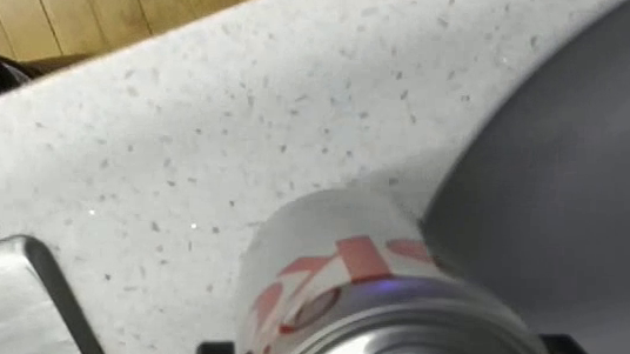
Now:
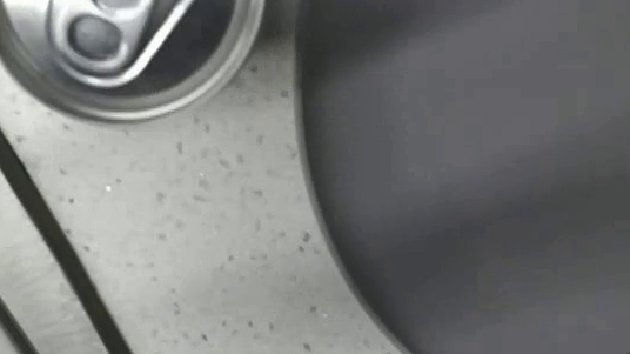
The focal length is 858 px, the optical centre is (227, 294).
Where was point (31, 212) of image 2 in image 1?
out of view
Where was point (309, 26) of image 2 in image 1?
hidden
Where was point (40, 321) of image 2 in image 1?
out of view
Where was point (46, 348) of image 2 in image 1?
out of view
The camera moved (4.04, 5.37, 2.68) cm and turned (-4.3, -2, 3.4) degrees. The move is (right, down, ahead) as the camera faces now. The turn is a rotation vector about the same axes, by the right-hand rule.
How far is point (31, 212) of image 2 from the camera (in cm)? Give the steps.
In image 1: out of view, so can't triangulate
Depth by eye ≈ 28.5 cm
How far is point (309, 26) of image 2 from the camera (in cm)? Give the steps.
In image 1: hidden, so can't triangulate
Depth by eye ≈ 24.5 cm
